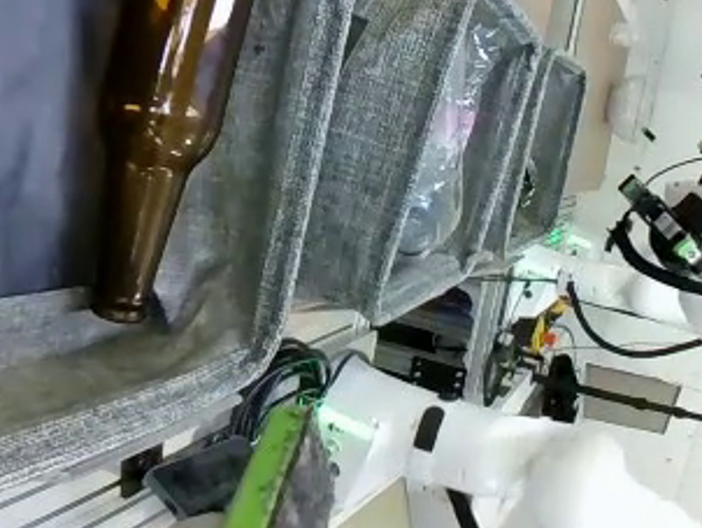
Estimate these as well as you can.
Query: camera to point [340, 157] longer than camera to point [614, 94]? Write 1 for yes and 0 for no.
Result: 0
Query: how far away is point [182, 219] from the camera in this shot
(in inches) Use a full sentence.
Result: In this image, the depth of point [182, 219] is roughly 16.4 inches.
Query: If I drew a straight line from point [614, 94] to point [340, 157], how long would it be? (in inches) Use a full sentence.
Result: Measured point to point, point [614, 94] and point [340, 157] are 89.9 inches apart.
